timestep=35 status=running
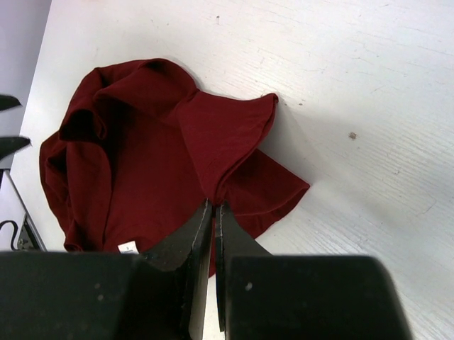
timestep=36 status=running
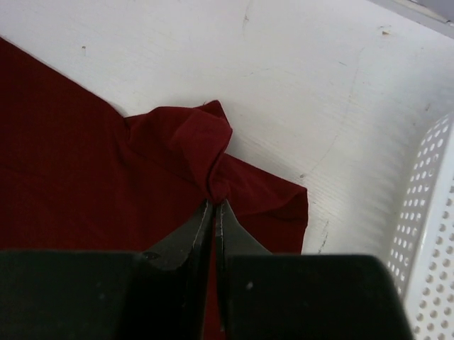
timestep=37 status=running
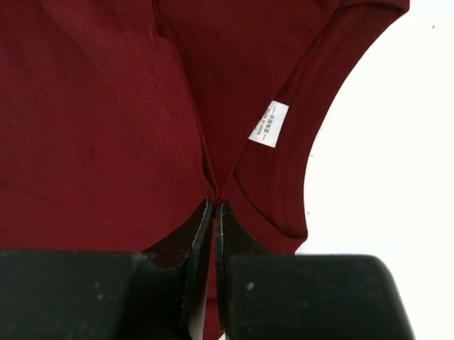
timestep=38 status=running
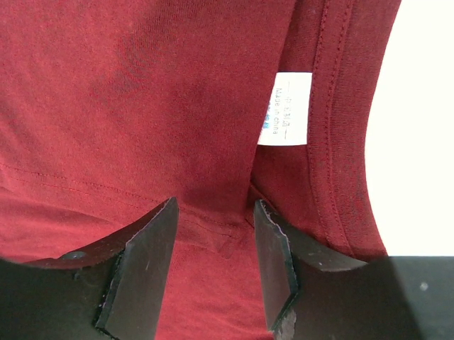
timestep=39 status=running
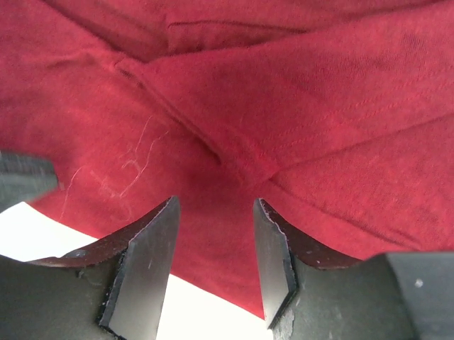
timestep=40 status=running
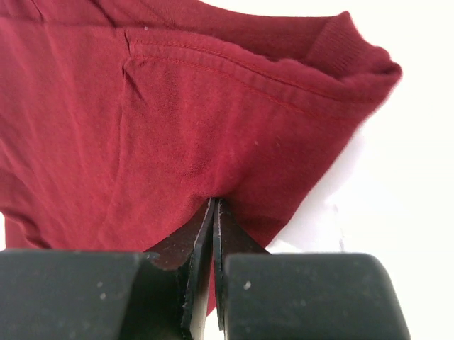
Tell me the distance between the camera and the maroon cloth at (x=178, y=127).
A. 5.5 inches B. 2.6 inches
A.
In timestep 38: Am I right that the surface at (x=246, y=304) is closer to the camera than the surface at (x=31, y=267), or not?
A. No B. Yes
A.
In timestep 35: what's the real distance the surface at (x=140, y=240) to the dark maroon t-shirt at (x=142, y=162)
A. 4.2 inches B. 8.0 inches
A.
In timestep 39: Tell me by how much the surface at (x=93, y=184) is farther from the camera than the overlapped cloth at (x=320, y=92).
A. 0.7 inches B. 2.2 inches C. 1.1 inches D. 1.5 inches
D.
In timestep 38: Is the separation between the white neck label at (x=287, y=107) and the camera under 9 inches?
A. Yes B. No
A.
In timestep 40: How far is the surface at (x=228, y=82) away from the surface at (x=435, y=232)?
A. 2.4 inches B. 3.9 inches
B.
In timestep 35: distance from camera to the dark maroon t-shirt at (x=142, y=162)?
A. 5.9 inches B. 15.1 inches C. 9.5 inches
B.
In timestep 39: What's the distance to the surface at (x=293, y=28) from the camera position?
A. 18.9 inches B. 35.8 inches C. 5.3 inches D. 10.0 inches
C.
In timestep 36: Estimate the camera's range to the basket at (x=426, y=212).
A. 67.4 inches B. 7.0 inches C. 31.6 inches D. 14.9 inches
B.
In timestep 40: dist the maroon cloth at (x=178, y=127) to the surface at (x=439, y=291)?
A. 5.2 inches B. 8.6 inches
A.
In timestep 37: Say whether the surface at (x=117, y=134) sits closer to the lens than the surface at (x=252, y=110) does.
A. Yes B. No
B.
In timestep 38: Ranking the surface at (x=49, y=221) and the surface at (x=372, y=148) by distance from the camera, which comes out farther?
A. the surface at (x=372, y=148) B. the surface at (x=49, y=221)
B.
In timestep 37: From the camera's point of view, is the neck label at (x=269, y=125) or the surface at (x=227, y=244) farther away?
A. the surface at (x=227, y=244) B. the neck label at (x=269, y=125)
B.
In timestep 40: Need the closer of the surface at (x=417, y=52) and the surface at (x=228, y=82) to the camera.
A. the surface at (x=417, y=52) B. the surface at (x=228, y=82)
A.
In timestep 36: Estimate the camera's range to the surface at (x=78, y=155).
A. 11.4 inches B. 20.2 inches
A.
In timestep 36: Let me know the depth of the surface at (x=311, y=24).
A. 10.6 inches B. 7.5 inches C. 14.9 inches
A.
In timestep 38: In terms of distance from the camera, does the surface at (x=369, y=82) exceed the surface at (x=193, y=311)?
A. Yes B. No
B.
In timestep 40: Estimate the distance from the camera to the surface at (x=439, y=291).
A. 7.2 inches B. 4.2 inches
B.
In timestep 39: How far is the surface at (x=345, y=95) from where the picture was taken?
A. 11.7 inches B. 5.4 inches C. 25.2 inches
B.
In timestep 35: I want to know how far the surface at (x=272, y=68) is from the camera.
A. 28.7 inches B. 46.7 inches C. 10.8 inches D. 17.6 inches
C.
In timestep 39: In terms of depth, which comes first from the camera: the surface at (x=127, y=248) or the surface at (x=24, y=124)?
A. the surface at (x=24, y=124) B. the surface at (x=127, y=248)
B.
